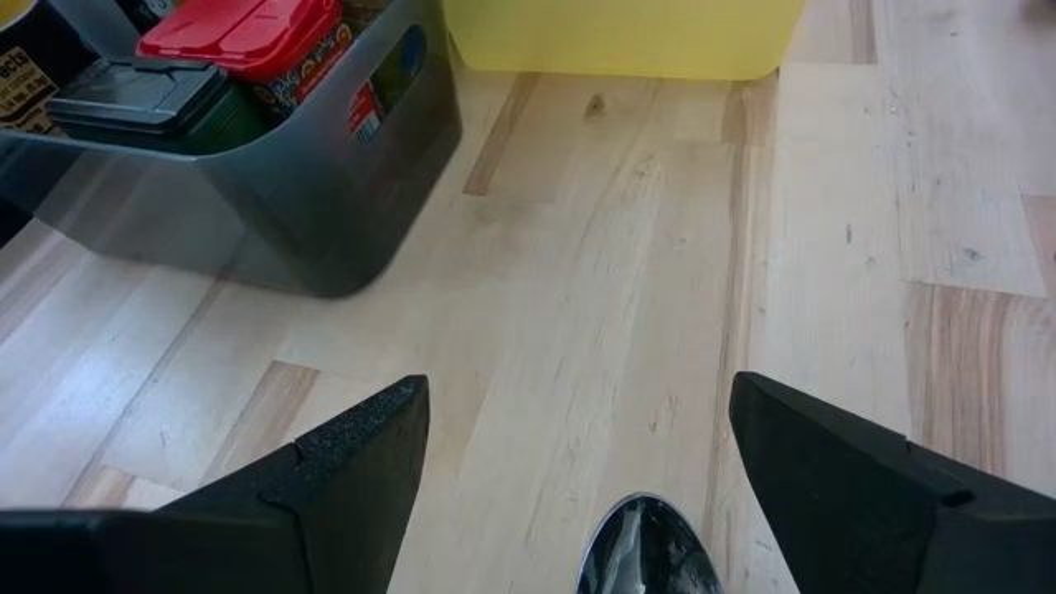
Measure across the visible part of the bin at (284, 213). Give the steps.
Physical size ≈ 17.7 cm
Opposite edges: (84, 244), (457, 117)
Size in the image = sqrt((457 - 84)^2 + (244 - 117)^2) = 394 px
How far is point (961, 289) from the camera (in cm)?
18.1
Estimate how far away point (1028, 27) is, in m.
0.251
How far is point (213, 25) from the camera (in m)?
0.181
